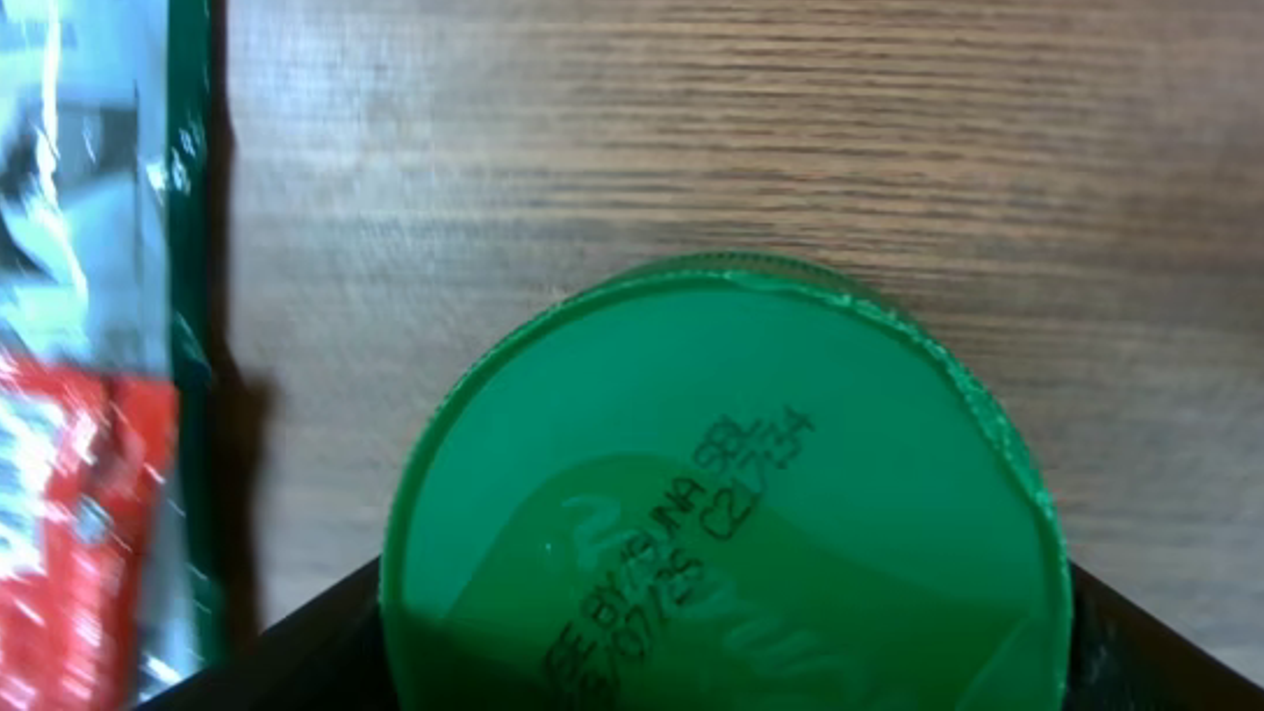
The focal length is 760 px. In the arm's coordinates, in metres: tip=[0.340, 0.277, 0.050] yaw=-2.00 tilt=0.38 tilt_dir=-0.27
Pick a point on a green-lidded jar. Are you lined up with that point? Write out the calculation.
Green-lidded jar: pixel (723, 521)
Going straight down, the gripper lands at: (722, 567)
Gap right in the picture ≈ 0.001 m
Gap up in the picture ≈ 0.016 m
Picture right, in the arm's axes = (cos(yaw), sin(yaw)) = (cos(-2.00), sin(-2.00)) = (-0.416, -0.909)
Picture up, in the arm's axes = (-sin(yaw), cos(yaw)) = (0.909, -0.416)
Move = gap right × picture right + gap up × picture up = 0.001 × (-0.416, -0.909) + 0.016 × (0.909, -0.416) = (0.014, -0.008) m
Goal = tip + move = (0.340, 0.277) + (0.014, -0.008) = (0.354, 0.269) m
Length of the move = √(0.014² + (-0.008)²) = 0.016 m
Lined up (within 0.02 m)? 0.016 < 0.02, so yes
